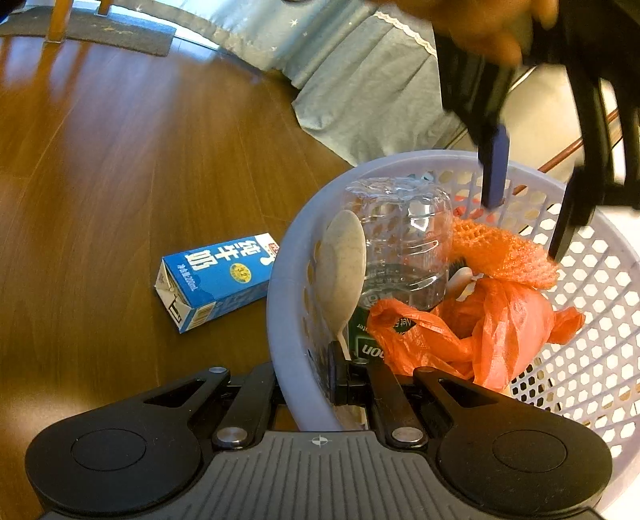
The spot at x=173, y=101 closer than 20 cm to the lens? Nope.
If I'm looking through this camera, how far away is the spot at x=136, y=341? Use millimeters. 177
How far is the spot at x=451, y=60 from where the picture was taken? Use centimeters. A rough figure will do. 12
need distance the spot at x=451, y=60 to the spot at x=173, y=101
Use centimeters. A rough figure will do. 45
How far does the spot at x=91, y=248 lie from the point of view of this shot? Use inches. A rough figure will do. 7
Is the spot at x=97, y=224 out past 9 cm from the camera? Yep.
